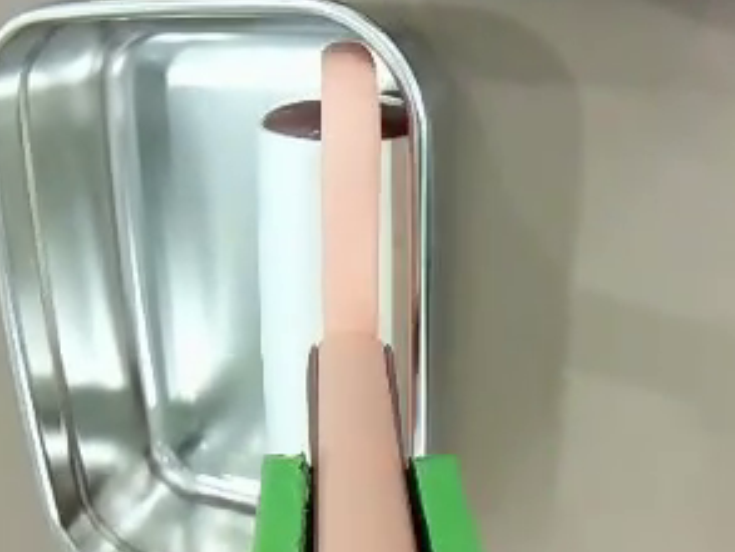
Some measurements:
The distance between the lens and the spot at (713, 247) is 23.3 cm.
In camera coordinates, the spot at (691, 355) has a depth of 24.5 cm.
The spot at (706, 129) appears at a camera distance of 22.3 cm.
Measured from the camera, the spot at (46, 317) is 26.7 cm away.
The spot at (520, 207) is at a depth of 24.8 cm.
